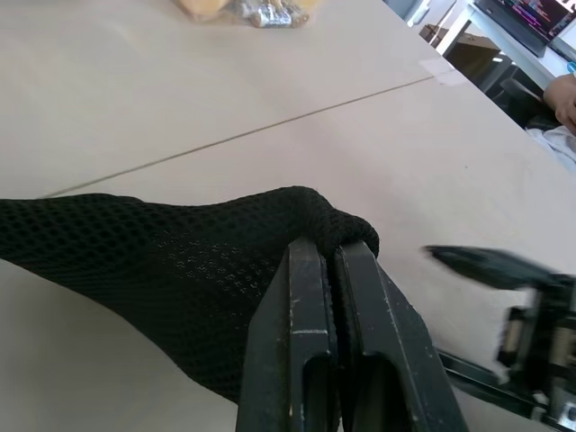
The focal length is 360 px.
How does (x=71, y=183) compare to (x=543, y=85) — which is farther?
(x=543, y=85)

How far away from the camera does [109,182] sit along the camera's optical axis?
187 millimetres

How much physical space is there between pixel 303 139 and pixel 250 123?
44mm

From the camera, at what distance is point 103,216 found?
120 millimetres

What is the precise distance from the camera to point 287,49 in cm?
34.8

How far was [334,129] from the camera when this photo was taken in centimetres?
30.5

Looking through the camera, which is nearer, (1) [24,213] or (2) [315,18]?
(1) [24,213]

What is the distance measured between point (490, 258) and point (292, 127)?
0.561ft

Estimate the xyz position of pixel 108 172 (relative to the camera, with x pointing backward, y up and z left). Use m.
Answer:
(-0.190, 0.024, 0.097)

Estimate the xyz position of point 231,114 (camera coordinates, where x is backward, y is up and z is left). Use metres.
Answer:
(-0.258, 0.075, 0.041)

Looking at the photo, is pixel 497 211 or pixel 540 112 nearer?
pixel 497 211

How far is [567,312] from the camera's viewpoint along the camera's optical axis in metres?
0.159

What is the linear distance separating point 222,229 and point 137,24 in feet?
0.777

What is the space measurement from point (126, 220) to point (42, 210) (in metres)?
0.030

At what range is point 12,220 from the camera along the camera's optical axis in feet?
0.386

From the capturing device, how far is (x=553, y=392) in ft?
0.488

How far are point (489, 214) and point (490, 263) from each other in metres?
0.184

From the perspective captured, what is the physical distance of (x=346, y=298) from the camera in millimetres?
67

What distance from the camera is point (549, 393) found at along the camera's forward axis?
0.150 m

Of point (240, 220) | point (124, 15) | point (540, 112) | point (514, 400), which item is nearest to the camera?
point (240, 220)

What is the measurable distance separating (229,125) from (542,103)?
1027 millimetres

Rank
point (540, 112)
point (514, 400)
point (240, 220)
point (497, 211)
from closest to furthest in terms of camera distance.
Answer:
point (240, 220), point (514, 400), point (497, 211), point (540, 112)

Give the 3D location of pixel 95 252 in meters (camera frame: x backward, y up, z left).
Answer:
(-0.118, -0.012, 0.064)
